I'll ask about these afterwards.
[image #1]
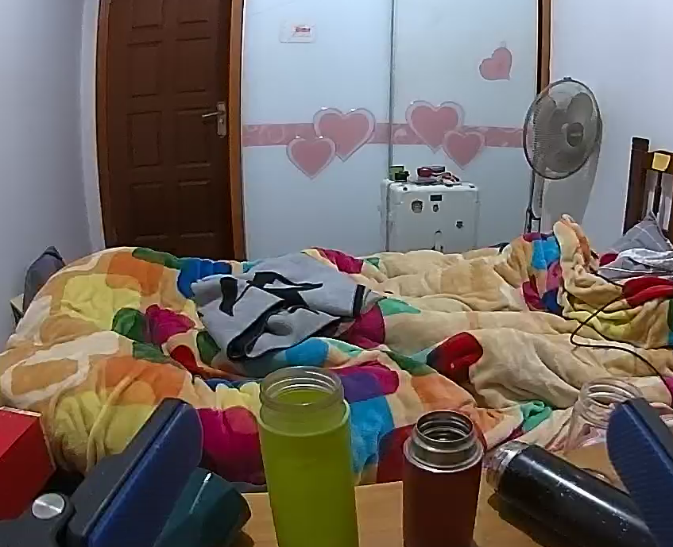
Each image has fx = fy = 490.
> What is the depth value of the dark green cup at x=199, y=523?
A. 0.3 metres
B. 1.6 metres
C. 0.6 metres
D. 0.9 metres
A. 0.3 metres
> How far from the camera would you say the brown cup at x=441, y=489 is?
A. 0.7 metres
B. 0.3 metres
B. 0.3 metres
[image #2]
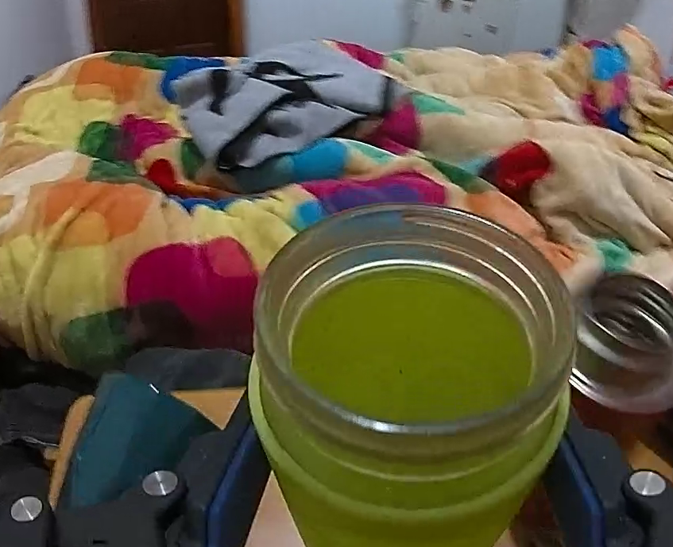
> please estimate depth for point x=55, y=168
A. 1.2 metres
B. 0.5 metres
B. 0.5 metres
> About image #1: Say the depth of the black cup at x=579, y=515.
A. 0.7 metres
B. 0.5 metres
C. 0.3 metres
C. 0.3 metres
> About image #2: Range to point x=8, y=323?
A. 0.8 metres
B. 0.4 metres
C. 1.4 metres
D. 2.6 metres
B. 0.4 metres
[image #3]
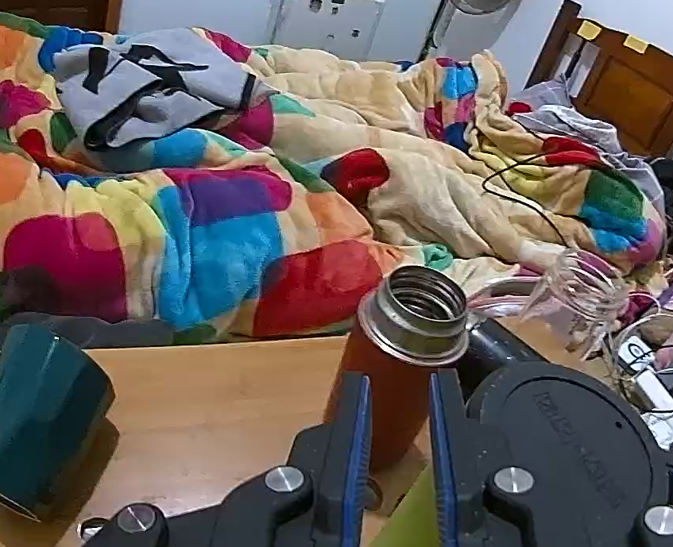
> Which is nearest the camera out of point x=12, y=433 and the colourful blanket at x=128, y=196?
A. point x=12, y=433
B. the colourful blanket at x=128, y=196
A. point x=12, y=433
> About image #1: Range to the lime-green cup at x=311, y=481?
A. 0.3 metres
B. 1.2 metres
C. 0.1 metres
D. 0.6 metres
A. 0.3 metres
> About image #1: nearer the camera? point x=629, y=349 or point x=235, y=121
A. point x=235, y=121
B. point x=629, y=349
B. point x=629, y=349
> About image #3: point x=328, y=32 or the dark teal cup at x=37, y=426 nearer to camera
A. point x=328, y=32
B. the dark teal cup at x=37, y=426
B. the dark teal cup at x=37, y=426
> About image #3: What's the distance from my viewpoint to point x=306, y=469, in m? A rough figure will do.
0.1 metres
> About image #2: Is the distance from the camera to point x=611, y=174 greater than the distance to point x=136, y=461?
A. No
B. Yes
B. Yes
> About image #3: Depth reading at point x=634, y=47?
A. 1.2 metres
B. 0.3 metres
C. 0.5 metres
A. 1.2 metres
